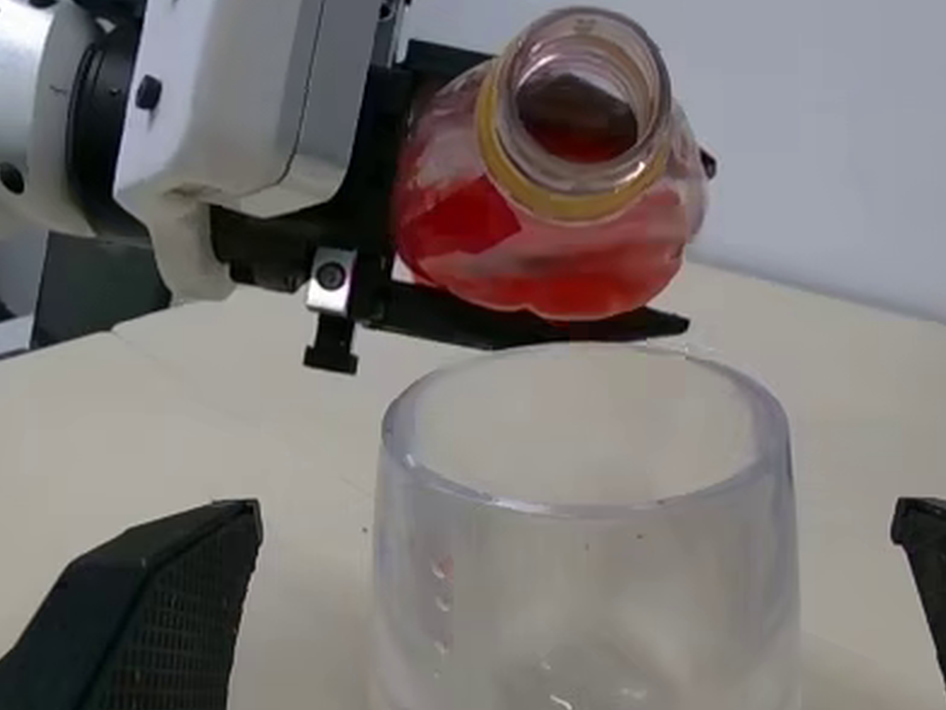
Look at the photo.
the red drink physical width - 0.06 m
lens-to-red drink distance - 0.16 m
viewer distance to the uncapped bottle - 0.15 m
